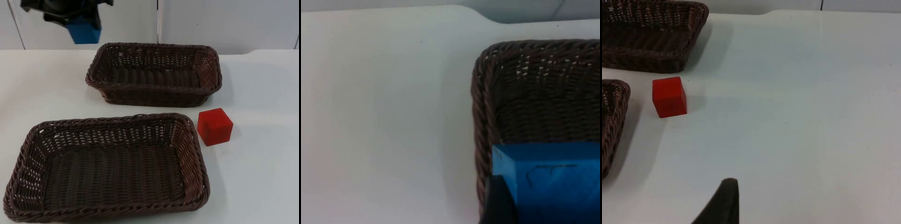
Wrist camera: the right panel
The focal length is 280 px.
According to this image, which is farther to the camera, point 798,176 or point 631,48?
point 631,48

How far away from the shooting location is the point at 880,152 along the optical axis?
1.460ft

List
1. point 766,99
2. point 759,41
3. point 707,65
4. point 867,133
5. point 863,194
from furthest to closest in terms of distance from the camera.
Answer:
point 759,41
point 707,65
point 766,99
point 867,133
point 863,194

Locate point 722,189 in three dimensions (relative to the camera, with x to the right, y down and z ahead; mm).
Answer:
(-10, 25, 103)

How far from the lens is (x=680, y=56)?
0.532 meters

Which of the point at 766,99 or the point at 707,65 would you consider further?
the point at 707,65

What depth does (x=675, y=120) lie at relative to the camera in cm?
50.1

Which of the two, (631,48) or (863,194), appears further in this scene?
(631,48)

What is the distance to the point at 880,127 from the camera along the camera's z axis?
0.475 m

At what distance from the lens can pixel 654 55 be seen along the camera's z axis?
52.2 centimetres

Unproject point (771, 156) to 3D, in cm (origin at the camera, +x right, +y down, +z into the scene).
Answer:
(3.2, 5.7, 44.5)

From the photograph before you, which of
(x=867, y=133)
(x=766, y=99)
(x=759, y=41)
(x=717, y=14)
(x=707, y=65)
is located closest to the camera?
(x=867, y=133)

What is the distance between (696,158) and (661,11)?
38.2 cm

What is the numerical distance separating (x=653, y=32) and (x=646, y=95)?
0.630 feet

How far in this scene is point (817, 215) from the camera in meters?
0.383

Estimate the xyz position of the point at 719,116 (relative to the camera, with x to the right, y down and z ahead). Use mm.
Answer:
(-55, -6, 503)

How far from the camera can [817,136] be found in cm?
46.8

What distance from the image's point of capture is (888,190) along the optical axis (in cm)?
40.3

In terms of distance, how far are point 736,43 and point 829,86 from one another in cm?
23.4

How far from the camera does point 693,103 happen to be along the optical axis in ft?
1.730

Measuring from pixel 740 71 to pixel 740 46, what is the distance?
8.5 centimetres

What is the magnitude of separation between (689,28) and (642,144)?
312 millimetres

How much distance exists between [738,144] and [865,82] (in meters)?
0.277
